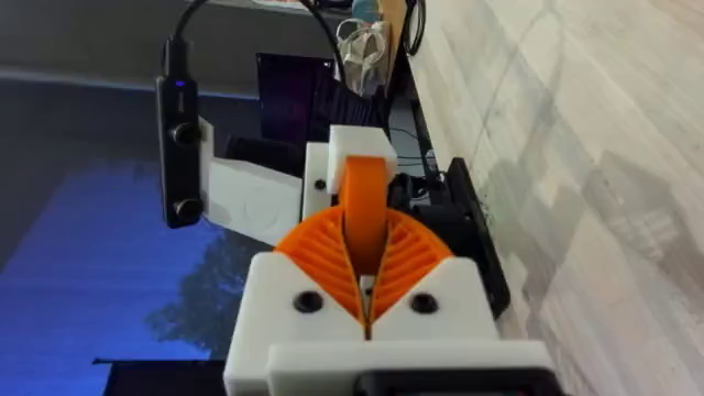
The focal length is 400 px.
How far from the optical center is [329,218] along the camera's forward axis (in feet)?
0.592

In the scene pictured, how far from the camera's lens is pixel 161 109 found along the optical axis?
300 millimetres

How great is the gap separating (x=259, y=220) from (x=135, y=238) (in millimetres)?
2644

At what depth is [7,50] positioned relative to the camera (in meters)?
3.207

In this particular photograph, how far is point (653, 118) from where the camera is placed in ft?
0.755

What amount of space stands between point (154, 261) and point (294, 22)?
7.148ft

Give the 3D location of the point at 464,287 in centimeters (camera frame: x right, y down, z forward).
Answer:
(3.9, 3.5, 14.6)

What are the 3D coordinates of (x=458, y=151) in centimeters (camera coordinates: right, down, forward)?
(13.0, -5.3, 51.6)

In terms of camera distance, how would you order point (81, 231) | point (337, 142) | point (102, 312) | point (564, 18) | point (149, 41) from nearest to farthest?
1. point (337, 142)
2. point (564, 18)
3. point (102, 312)
4. point (81, 231)
5. point (149, 41)

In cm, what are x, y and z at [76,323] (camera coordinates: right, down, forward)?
(-152.7, 71.9, 218.6)

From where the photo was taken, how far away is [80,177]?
281.5cm

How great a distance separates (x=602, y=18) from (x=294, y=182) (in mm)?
246

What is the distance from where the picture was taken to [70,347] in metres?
2.104

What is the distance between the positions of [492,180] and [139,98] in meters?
3.710

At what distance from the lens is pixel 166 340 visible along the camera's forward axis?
7.279 ft

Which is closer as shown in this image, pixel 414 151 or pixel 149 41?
pixel 414 151

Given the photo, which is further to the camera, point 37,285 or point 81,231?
point 81,231

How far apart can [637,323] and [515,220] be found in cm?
14.8

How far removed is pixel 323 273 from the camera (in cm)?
16.1

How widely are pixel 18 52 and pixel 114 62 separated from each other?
704mm

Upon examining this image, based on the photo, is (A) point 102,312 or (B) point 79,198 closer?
(A) point 102,312

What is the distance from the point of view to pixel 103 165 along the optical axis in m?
2.911

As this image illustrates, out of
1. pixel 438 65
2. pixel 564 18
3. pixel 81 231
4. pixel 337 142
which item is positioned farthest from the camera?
pixel 81 231
